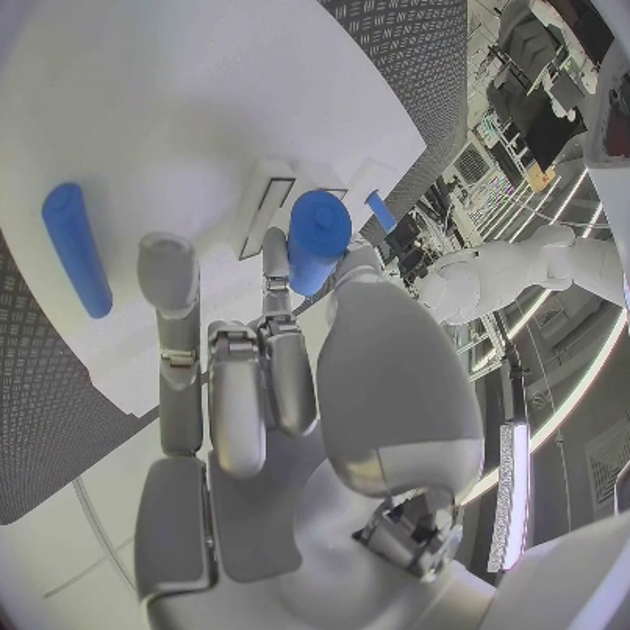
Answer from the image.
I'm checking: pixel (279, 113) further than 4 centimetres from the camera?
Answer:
Yes
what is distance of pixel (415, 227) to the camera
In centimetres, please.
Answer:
167.3
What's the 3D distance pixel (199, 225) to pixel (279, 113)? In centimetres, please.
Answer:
6.4
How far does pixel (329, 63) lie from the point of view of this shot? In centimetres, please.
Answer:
7.5
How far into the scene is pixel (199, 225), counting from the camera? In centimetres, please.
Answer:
10.3
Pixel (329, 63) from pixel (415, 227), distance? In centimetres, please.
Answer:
189.1
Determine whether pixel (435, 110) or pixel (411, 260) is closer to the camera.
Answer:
pixel (435, 110)
